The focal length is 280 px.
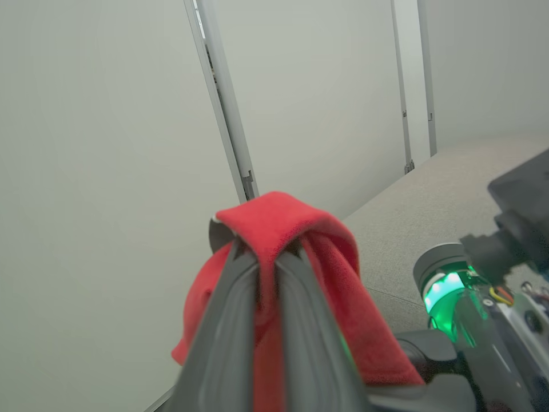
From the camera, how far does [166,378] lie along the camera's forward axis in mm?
684

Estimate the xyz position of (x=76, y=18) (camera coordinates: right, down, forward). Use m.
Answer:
(-0.365, -0.346, 0.485)

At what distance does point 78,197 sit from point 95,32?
0.317 meters

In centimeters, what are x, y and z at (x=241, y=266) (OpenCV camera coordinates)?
(-0.9, 1.7, 7.8)

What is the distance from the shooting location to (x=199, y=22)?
645 millimetres

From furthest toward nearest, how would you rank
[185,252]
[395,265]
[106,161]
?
[185,252] > [106,161] > [395,265]

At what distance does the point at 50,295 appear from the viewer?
0.508 m

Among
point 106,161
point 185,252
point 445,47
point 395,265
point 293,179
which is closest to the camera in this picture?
point 395,265

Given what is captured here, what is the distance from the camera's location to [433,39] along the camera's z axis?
1.096 meters

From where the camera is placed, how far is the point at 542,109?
3.052 ft

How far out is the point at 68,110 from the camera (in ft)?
1.630

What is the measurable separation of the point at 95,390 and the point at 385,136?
137.8cm

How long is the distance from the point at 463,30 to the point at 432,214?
2.925 ft

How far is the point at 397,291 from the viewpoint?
0.438 m

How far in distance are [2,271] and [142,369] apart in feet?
1.182

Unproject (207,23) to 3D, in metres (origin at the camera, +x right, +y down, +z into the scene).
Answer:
(-0.163, -0.444, 0.657)

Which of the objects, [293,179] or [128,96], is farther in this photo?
[293,179]

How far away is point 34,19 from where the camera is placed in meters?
0.444

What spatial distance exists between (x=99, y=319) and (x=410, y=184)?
81.5 centimetres

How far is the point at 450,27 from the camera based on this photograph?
1.033 m

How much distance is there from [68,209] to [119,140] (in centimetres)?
16.3

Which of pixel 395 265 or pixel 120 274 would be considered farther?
pixel 120 274

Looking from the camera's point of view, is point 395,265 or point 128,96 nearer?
point 395,265
